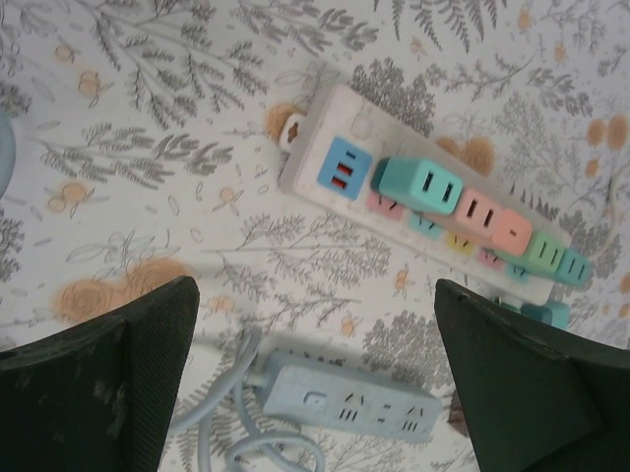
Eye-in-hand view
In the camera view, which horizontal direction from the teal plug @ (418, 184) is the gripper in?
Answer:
Left
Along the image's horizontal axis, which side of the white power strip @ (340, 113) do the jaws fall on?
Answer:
Left
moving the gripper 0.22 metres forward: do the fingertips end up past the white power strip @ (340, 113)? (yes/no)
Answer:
Yes
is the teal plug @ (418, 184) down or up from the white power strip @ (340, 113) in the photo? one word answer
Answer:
Down
